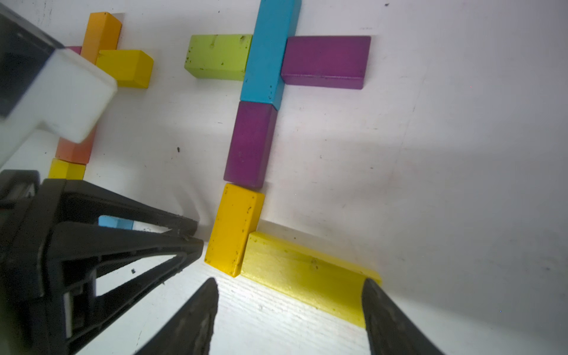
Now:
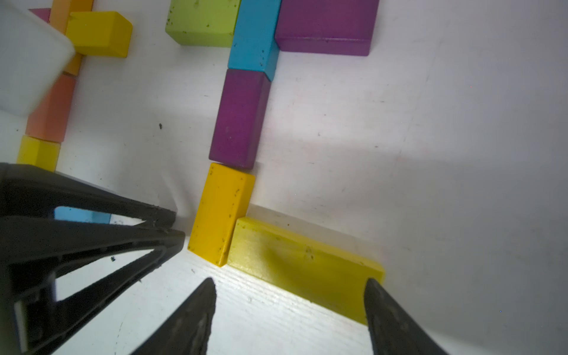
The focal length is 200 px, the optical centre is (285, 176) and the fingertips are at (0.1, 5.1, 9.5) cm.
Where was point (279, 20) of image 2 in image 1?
[284, 60]
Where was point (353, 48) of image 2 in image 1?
[349, 84]
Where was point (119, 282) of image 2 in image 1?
[146, 283]
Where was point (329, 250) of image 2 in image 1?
[332, 261]
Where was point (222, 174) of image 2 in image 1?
[235, 193]
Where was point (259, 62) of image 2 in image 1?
[268, 96]
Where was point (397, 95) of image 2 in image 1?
[388, 123]
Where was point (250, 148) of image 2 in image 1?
[260, 170]
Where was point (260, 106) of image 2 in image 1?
[269, 133]
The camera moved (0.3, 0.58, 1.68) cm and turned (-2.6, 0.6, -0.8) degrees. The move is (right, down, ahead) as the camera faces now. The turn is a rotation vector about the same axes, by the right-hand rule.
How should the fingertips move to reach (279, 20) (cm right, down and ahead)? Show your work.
Match in image 1: (284, 60)
Lens distortion: small
With the camera's turn undone = (284, 60) rotated by (2.6, -0.6, 0.8) degrees = (284, 48)
Disparity in y = 48 - 20 = 28 px
Pixels from centre = 48 - 176 = -128 px
Depth = (focal length * move down - pixels from centre * move ahead) / disparity = (200 * 0.58 - (-128) * 1.68) / 28 = (116 - (-215.04)) / 28 = 331.04 / 28 = 11.8 cm
Right of the camera ~ -0.4 cm
Down from the camera ~ -8.6 cm
Offset = (right, down, depth) - fingertips = (-0.4, -8.6, 11.8) - (0.1, 5.1, 9.5) = (-0.5, -13.7, 2.3) cm
Would the fingertips close on that exact spot? no
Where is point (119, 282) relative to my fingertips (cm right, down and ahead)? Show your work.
Match in image 1: (146, 283)
Lens distortion: small
With the camera's turn undone = (146, 283) rotated by (2.6, -0.6, 0.8) degrees = (145, 270)
Disparity in x = 145 - 119 = 26 px
Pixels from centre = 145 - 285 = -140 px
Depth = (focal length * move right - pixels from centre * move ahead) / disparity = (200 * 0.3 - (-140) * 1.68) / 26 = (60 - (-235.2)) / 26 = 295.2 / 26 = 11.4 cm
Right of the camera ~ -9.5 cm
Down from the camera ~ 5.6 cm
Offset = (right, down, depth) - fingertips = (-9.5, 5.6, 11.4) - (0.1, 5.1, 9.5) = (-9.6, 0.5, 1.9) cm
Would the fingertips close on that exact spot? no
